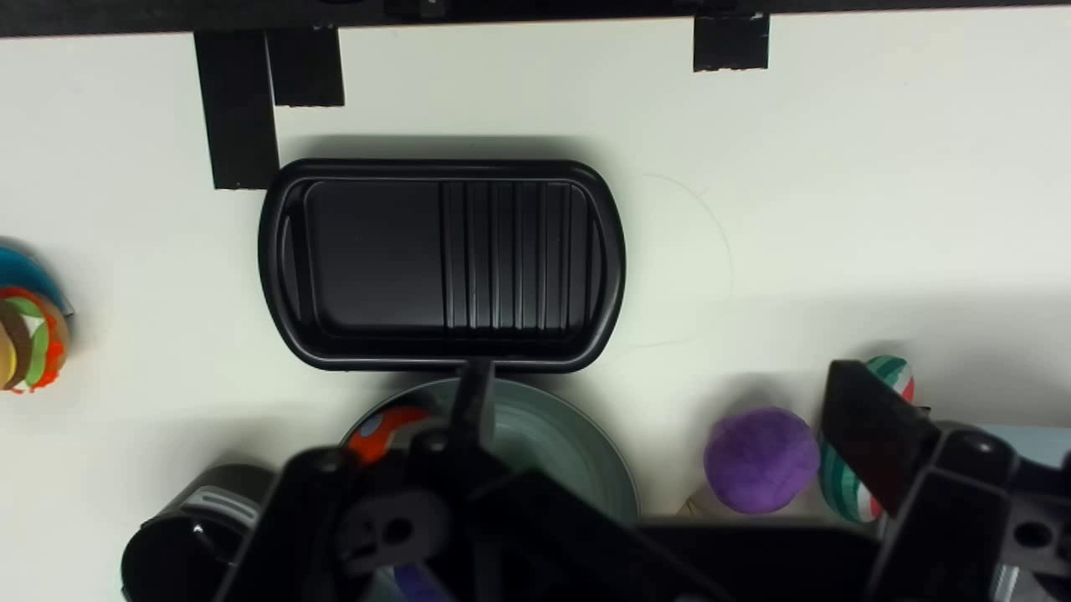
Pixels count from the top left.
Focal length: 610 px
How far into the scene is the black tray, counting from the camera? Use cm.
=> about 45.6 centimetres
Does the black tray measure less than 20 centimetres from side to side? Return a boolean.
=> true
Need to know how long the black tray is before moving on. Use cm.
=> about 25.5 centimetres
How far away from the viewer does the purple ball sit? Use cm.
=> about 42.8 centimetres
